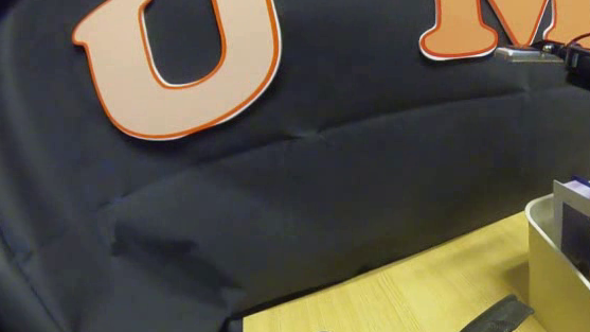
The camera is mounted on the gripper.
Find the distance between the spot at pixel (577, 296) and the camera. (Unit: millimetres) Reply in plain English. The spot at pixel (577, 296) lies at roughly 246 millimetres from the camera.
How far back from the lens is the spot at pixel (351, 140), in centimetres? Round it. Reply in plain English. From where the picture was taken, the spot at pixel (351, 140) is about 47 centimetres away.
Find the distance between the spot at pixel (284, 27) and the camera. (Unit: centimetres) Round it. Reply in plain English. The estimated depth of the spot at pixel (284, 27) from the camera is 40 centimetres.
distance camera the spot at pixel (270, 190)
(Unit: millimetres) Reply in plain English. Measured from the camera, the spot at pixel (270, 190) is 500 millimetres away.
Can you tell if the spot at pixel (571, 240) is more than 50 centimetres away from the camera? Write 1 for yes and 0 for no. 0
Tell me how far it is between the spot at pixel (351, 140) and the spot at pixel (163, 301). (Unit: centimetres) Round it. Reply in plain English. Straight-line distance, the spot at pixel (351, 140) to the spot at pixel (163, 301): 44 centimetres.
